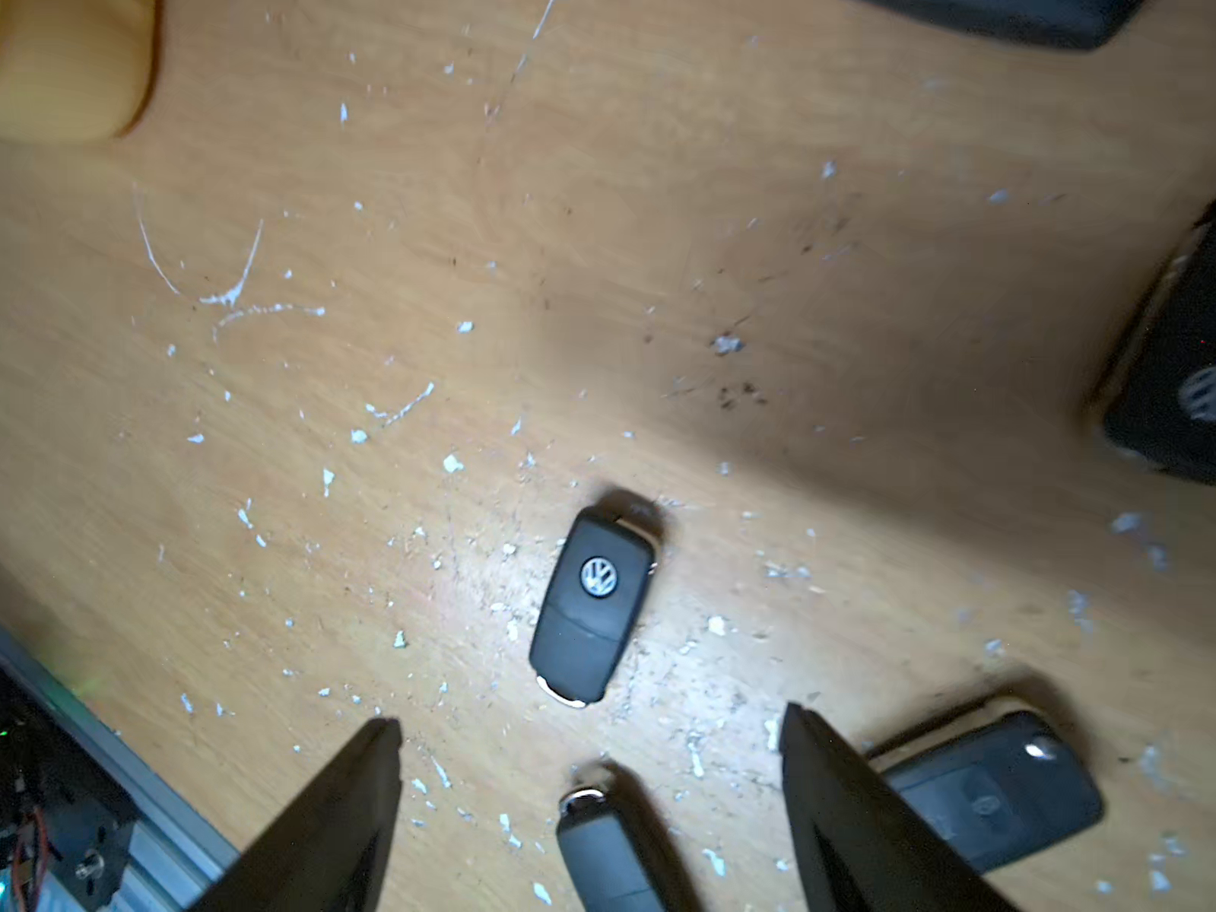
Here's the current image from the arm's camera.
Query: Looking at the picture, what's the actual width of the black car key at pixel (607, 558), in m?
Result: 0.032 meters
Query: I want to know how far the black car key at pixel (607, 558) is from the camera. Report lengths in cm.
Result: 17.5 centimeters
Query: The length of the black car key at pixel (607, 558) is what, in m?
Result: 0.070 meters
